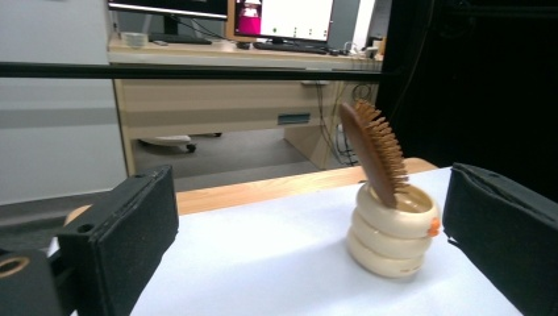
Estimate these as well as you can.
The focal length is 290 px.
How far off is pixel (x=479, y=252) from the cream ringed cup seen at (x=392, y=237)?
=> 28.1 centimetres
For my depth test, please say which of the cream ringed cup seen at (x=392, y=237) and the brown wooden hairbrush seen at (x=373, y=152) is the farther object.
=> the cream ringed cup
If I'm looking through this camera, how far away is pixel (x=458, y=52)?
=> 141.2 centimetres
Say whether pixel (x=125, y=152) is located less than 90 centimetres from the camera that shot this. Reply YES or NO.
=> NO
